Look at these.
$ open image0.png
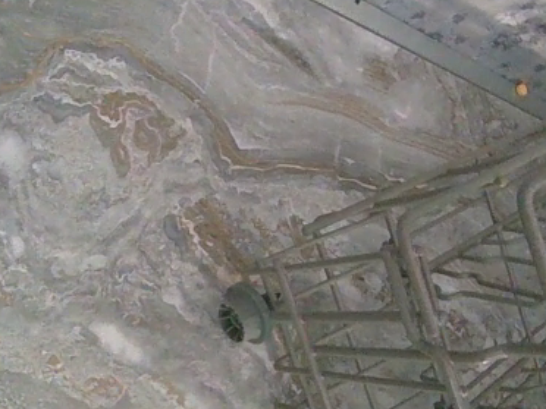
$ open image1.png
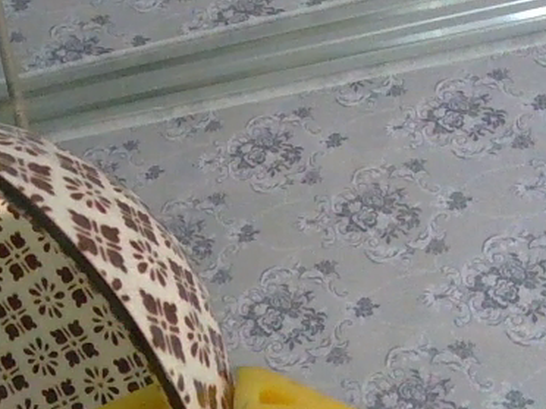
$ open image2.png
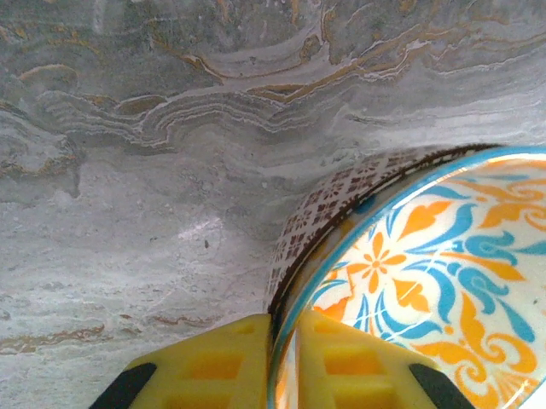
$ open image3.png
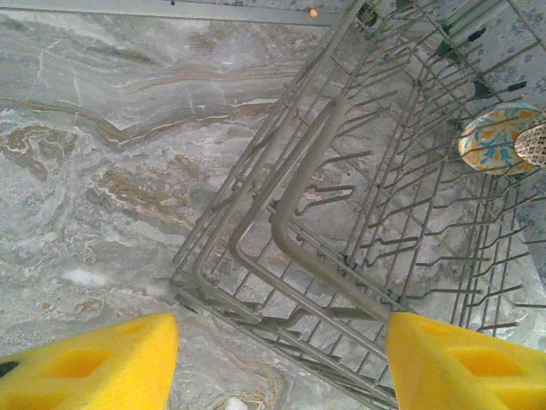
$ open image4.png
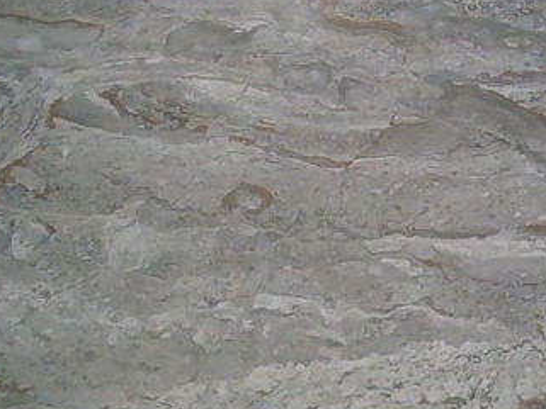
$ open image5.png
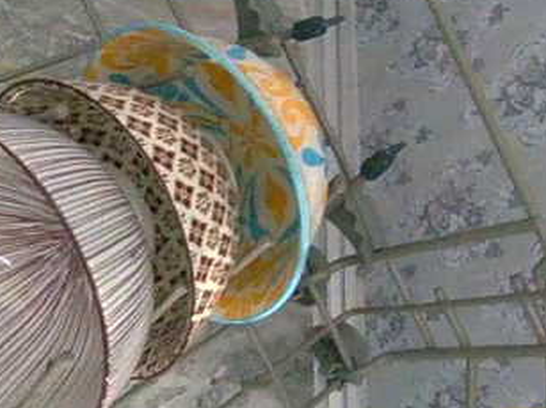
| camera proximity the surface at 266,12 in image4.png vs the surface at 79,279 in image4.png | The surface at 79,279 in image4.png |
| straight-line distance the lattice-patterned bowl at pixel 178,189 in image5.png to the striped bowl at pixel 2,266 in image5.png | 84 mm |
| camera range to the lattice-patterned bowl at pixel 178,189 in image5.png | 202 mm |
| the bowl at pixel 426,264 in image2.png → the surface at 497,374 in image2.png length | 49 mm |
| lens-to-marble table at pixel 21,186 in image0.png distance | 290 mm |
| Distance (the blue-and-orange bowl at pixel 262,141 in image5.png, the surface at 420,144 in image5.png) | 253 mm |
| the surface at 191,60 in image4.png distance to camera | 238 mm |
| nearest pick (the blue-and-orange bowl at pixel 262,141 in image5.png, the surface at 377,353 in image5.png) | The blue-and-orange bowl at pixel 262,141 in image5.png |
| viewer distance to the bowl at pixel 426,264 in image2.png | 145 mm |
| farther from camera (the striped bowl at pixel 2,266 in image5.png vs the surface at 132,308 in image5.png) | The striped bowl at pixel 2,266 in image5.png |
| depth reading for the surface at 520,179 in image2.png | 110 mm |
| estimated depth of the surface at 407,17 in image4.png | 248 mm |
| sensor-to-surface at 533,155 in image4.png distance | 202 mm |
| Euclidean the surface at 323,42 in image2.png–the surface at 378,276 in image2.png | 98 mm |
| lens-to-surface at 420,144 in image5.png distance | 462 mm |
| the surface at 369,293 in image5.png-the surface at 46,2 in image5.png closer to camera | The surface at 46,2 in image5.png |
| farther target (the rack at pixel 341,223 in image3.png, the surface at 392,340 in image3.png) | The rack at pixel 341,223 in image3.png |
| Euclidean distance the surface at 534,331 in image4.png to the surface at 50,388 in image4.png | 121 mm |
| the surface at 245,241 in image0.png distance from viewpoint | 355 mm |
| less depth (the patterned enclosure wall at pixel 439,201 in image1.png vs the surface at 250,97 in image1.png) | The patterned enclosure wall at pixel 439,201 in image1.png |
